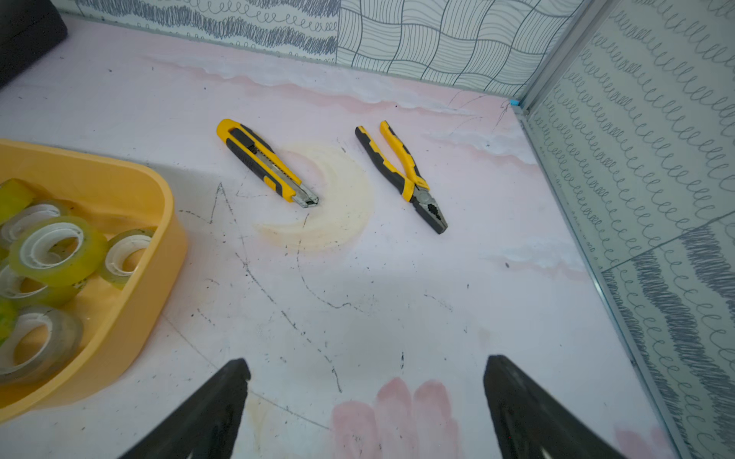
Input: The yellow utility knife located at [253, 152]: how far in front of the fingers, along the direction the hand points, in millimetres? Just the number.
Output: 245
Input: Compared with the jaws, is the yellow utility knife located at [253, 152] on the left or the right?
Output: left
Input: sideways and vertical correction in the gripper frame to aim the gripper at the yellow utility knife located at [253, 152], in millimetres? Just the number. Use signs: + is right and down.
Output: [-132, -24]
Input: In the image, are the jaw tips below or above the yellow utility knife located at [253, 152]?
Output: Below
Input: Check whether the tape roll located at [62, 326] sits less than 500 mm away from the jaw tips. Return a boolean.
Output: True
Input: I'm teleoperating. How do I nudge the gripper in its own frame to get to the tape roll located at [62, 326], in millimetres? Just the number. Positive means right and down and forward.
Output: [-217, 55, 71]
